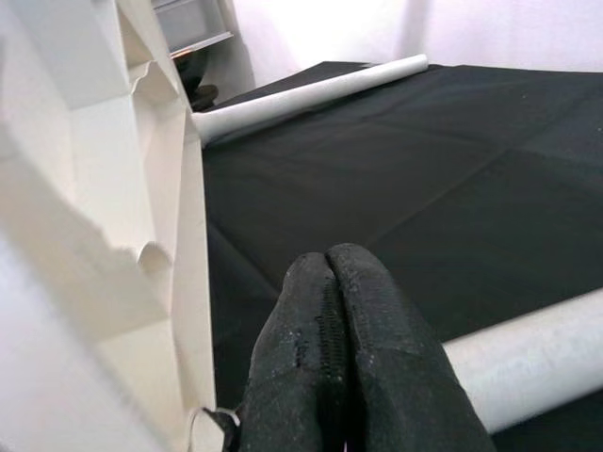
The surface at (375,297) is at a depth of 2.7 in.
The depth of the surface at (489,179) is 17.4 in.
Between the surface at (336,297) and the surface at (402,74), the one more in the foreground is the surface at (336,297).
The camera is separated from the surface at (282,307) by 2.8 in.
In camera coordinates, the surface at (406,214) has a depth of 16.7 in.
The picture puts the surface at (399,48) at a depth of 32.7 in.
